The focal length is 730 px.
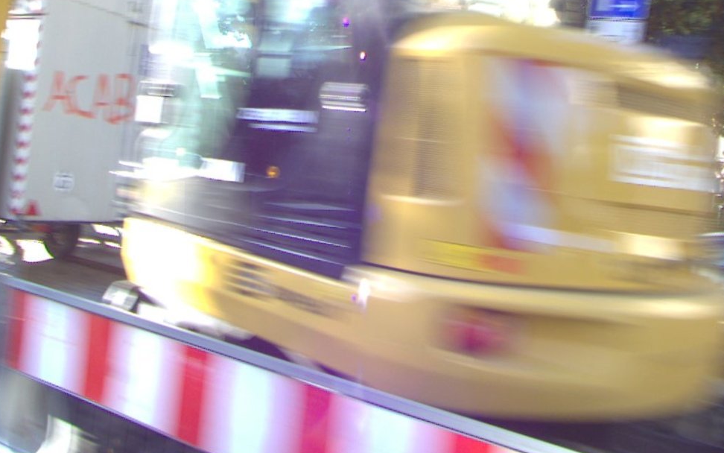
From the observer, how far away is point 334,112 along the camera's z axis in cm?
221

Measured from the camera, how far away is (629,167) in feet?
7.05

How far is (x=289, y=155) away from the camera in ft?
7.69

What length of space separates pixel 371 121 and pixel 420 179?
22cm

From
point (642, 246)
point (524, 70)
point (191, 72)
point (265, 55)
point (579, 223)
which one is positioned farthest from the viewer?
point (191, 72)

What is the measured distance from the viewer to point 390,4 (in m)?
2.04

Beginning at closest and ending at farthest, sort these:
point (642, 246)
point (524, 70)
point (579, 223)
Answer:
point (524, 70), point (579, 223), point (642, 246)

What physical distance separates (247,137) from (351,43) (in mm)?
539

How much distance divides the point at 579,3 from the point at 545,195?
2.11 feet

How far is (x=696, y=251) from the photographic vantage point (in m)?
2.43

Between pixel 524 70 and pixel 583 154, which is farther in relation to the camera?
pixel 583 154

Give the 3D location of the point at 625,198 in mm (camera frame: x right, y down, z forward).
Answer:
(758, -80, 2133)

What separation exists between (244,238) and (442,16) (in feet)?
3.14

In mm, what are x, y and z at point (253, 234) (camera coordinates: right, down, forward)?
(-358, 22, 2429)

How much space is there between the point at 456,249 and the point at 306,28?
0.87 metres

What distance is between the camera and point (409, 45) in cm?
211

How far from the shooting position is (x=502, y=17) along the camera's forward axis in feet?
7.00

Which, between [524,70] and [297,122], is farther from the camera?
[297,122]

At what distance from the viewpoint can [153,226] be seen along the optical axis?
119 inches

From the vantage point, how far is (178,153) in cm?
274

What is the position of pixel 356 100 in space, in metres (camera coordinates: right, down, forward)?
(-0.01, -0.35, 2.08)

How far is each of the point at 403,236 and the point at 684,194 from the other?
3.12ft

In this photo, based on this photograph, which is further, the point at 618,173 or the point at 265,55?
the point at 265,55
